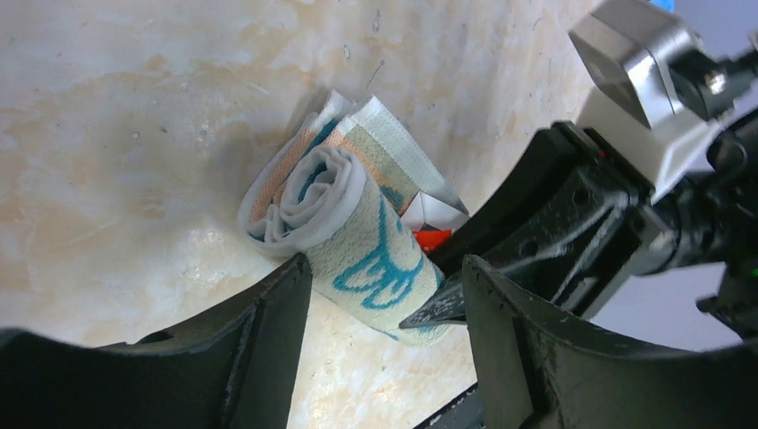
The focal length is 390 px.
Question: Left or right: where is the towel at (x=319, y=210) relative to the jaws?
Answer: Left, as far as I can tell.

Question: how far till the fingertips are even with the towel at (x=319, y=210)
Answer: 13 millimetres or so.

